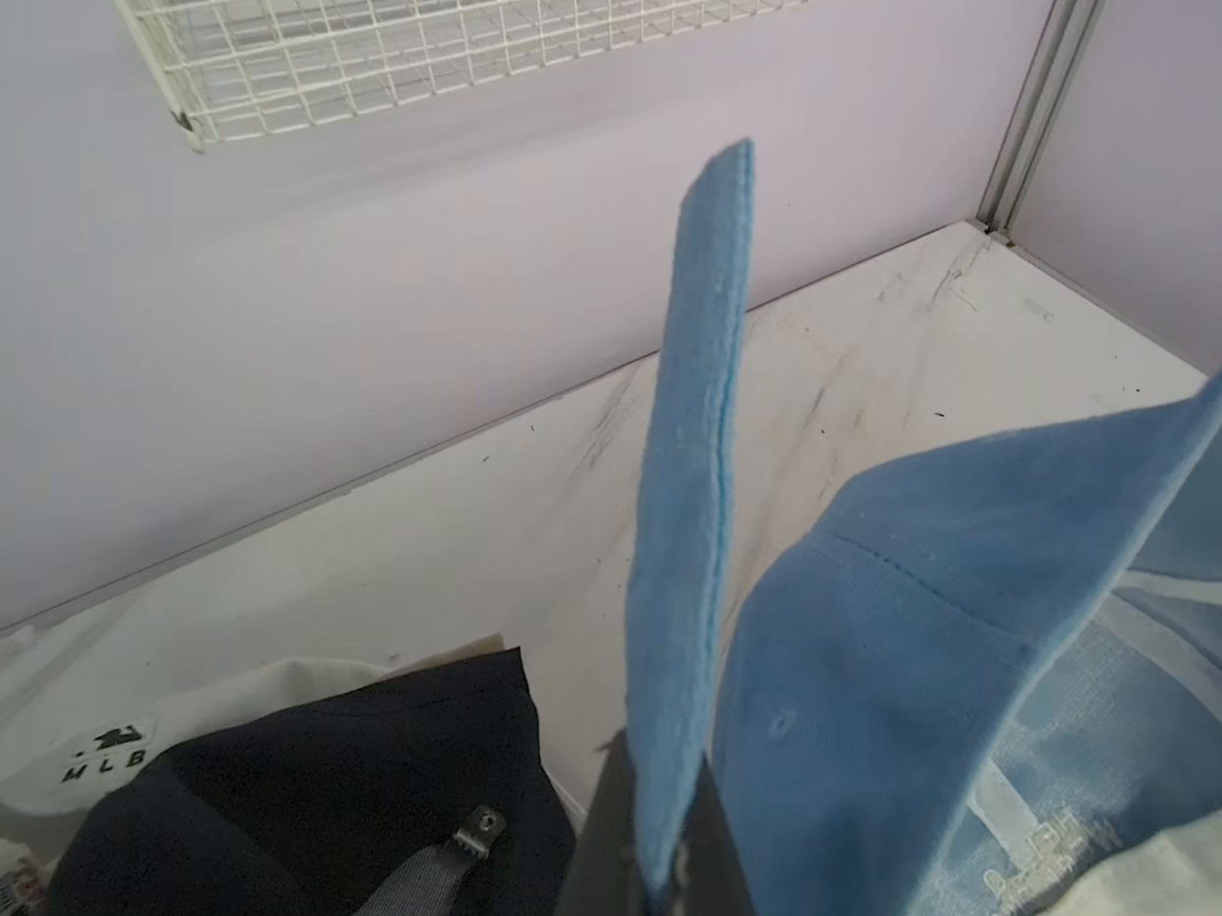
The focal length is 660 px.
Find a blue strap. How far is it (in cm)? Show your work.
Position in the image: (680, 562)
Edges: (637, 516), (730, 525)
Size in pixels = sqrt((730 - 637)^2 + (525 - 516)^2) = 93 px
Real size ≈ 1.2 cm
Depth = focal length * real size / size in pixels = 660 * 1.2 / 93 = 8.5 cm
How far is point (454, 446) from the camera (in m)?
0.519
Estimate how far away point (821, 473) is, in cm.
50.4
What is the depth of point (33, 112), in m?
0.297
